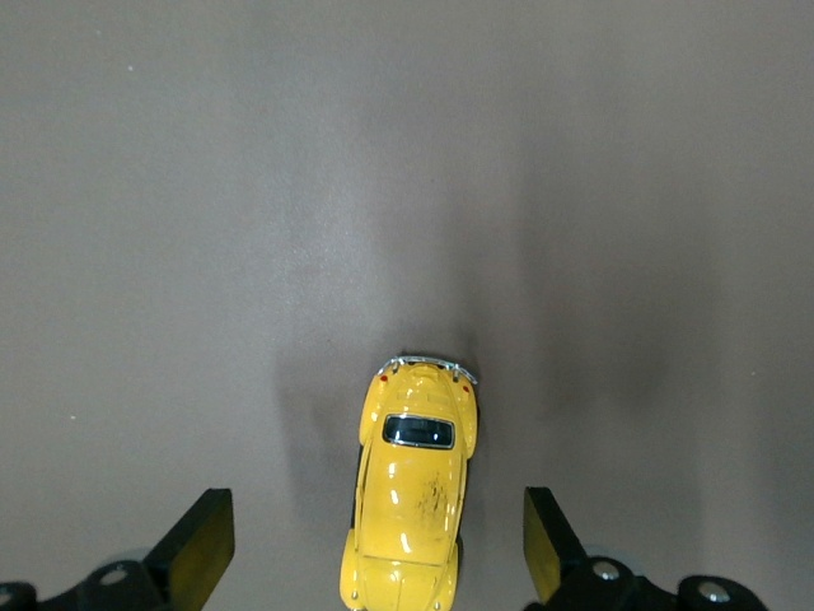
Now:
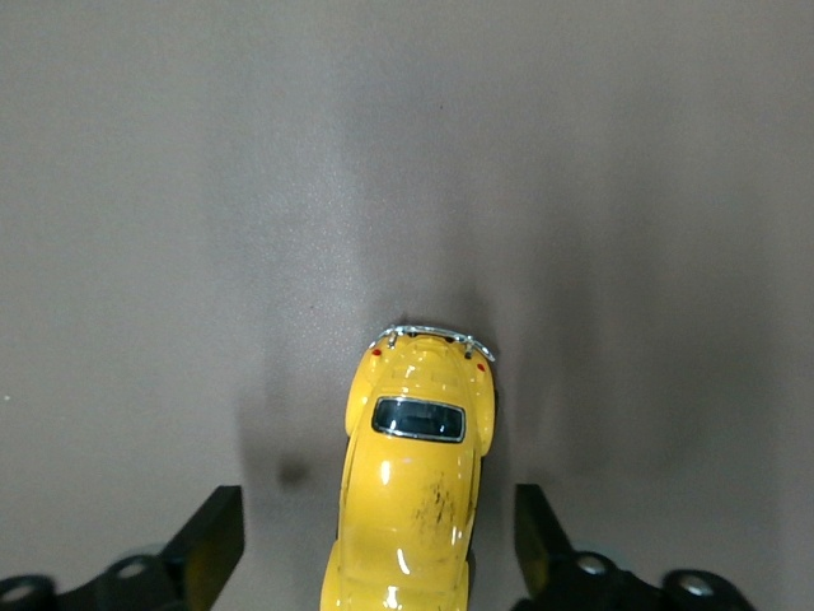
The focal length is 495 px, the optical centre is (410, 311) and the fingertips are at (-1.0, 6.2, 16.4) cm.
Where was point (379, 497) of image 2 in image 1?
[387, 492]
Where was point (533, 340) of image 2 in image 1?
[508, 366]
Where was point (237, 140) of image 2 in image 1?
[266, 205]
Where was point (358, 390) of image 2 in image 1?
[369, 408]
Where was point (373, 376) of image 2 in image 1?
[381, 397]
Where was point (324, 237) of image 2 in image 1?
[339, 284]
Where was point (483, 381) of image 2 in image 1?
[468, 399]
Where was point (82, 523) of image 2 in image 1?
[137, 520]
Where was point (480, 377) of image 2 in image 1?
[465, 396]
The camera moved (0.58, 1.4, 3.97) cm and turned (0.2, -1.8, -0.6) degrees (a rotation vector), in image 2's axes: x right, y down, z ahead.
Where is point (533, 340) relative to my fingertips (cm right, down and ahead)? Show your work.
Match in image 1: (508, 366)
Lens distortion: small
With the camera's turn undone = (508, 366) rotated by (-0.2, 1.8, 0.6) degrees = (524, 369)
Parallax in y = 369 − 340 = 29 px
Pixels from centre = 369 − 311 = 58 px
Depth = (focal length × move down − pixels from centre × move ahead) / parallax = (495 × 1.4 − 58 × 3.97) / 29 = (693 − 230.26) / 29 = 462.74 / 29 = 16.0 cm
Right of the camera = (x − centre x) × depth / focal length = (533 − 410) × 16.0 / 495 = 4.0 cm
Down from the camera = (y − centre y) × depth / focal length = (340 − 311) × 16.0 / 495 = 0.9 cm
Offset = (right, down, depth) − fingertips = (4.0, 0.9, 16.0) − (-1.0, 6.2, 16.4) = (5.0, -5.3, -0.4) cm
If I closed now, would that point be between the fingertips? no
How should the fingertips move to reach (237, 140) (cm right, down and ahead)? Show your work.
Match in image 1: (266, 205)
Lens distortion: small
With the camera's turn undone = (266, 205) rotated by (-0.2, 1.8, 0.6) degrees = (284, 206)
Parallax in y = 206 − 140 = 66 px
Pixels from centre = 206 − 311 = -105 px
Depth = (focal length × move down − pixels from centre × move ahead) / parallax = (495 × 1.4 − (-105) × 3.97) / 66 = (693 − (-416.85)) / 66 = 1109.85 / 66 = 16.8 cm
Right of the camera = (x − centre x) × depth / focal length = (237 − 410) × 16.8 / 495 = -5.9 cm
Down from the camera = (y − centre y) × depth / focal length = (140 − 311) × 16.8 / 495 = -5.8 cm
Offset = (right, down, depth) − fingertips = (-5.9, -5.8, 16.8) − (-1.0, 6.2, 16.4) = (-4.9, -12.0, 0.4) cm
If I closed now, would that point be between the fingertips? no
